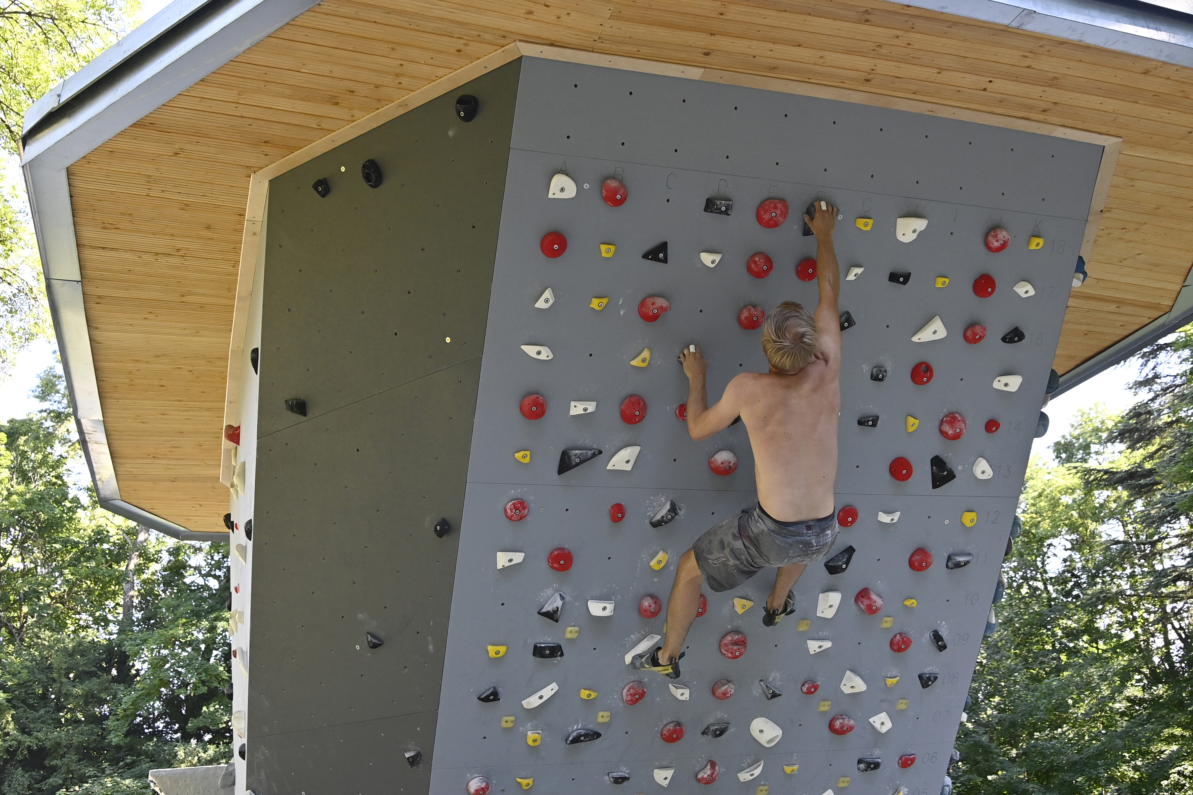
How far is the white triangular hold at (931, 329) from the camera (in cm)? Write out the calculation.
Endpoints: (912, 340), (939, 315)
True size ≈ 14.9 cm
Size in the image = √((939 − 912)² + (340 − 315)²) = 37 px
Focal length ≈ 880 px
Distance from the camera = focal length × true size / size in the image = 880 × 14.9 / 37 = 354.4 cm
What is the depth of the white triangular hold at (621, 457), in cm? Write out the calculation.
Endpoints: (607, 469), (640, 447)
True size ≈ 15.2 cm
Size in the image = √((640 − 607)² + (469 − 447)²) = 40 px
Distance from the camera = focal length × true size / size in the image = 880 × 15.2 / 40 = 334.4 cm
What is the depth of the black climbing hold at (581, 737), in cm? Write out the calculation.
Endpoints: (565, 740), (601, 734)
True size ≈ 15.5 cm
Size in the image = √((601 − 565)² + (740 − 734)²) = 36 px
Distance from the camera = focal length × true size / size in the image = 880 × 15.5 / 36 = 378.9 cm
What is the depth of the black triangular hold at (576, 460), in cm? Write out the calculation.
Endpoints: (557, 472), (601, 450)
True size ≈ 18.5 cm
Size in the image = √((601 − 557)² + (472 − 450)²) = 49 px
Distance from the camera = focal length × true size / size in the image = 880 × 18.5 / 49 = 332.2 cm
